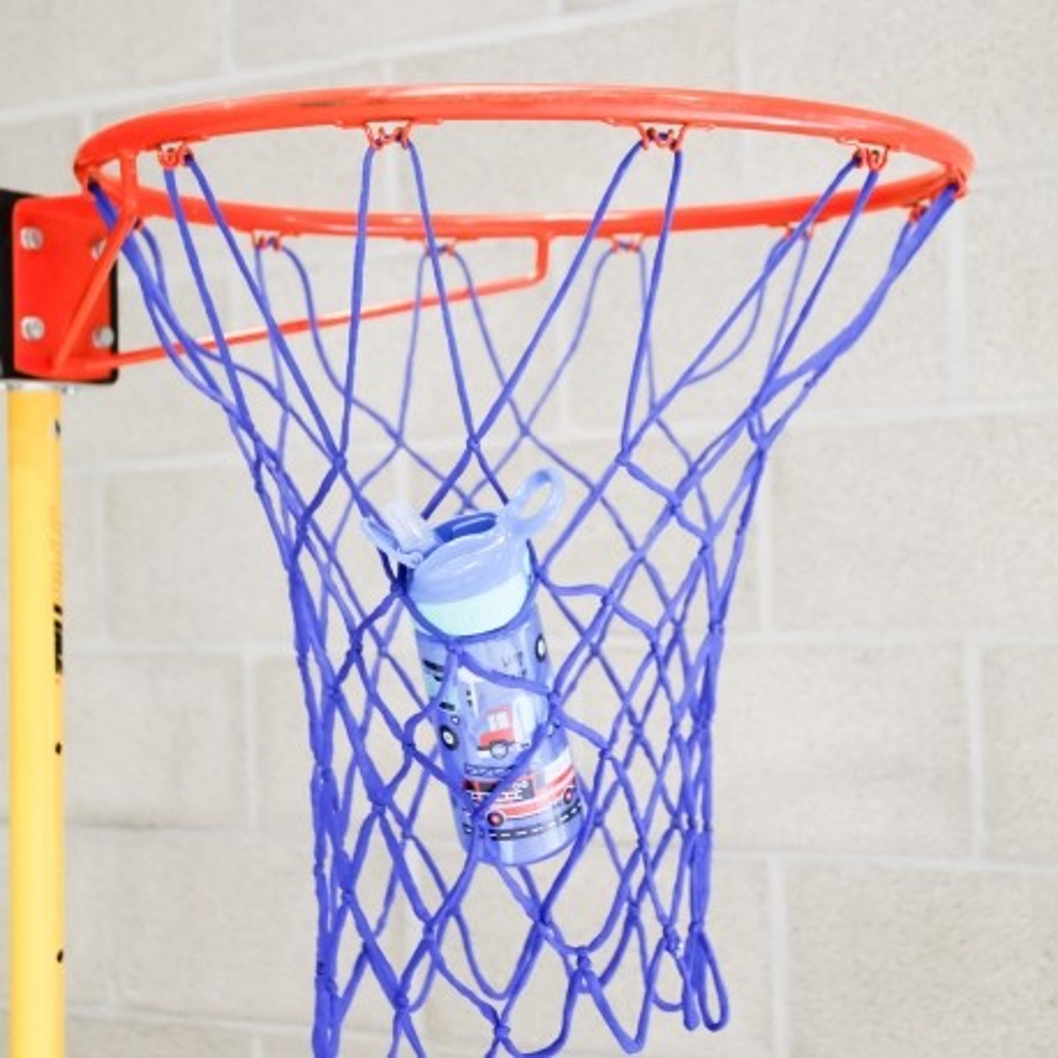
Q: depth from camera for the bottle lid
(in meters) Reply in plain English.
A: Maybe 1.002 m.
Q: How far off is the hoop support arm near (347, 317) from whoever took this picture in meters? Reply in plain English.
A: The depth is 1.154 m.
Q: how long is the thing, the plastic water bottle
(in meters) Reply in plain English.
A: 0.158 m or so.
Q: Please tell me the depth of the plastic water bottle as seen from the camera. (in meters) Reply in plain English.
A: The depth is 1.005 m.
